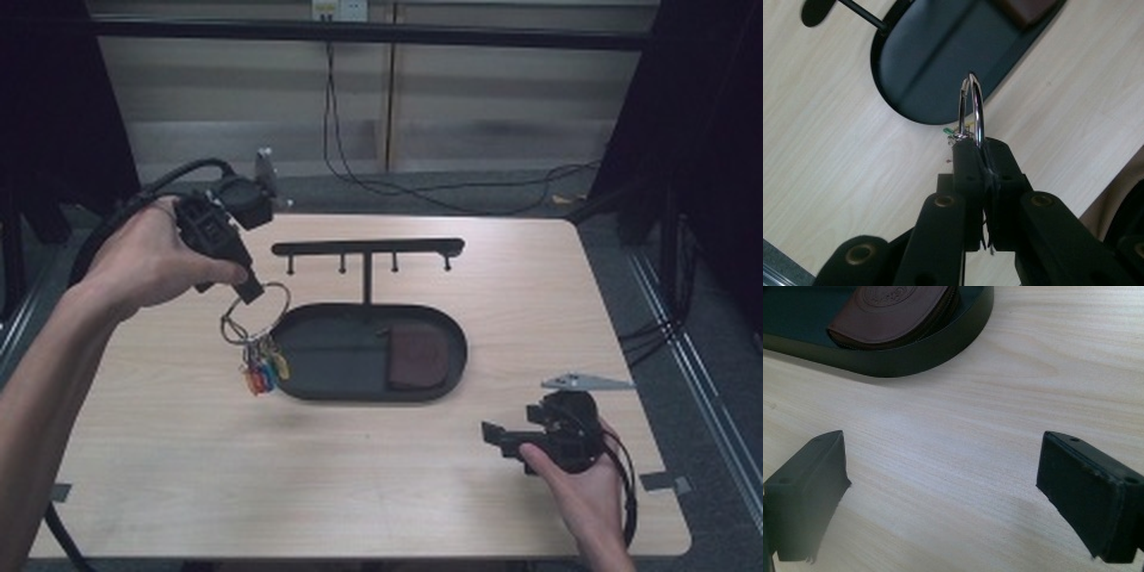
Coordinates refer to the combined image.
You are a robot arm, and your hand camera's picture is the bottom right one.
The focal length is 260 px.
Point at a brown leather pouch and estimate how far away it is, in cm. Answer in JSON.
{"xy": [896, 314], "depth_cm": 18.6}
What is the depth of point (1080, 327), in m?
0.178
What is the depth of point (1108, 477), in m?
0.065
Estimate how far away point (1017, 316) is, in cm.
19.6
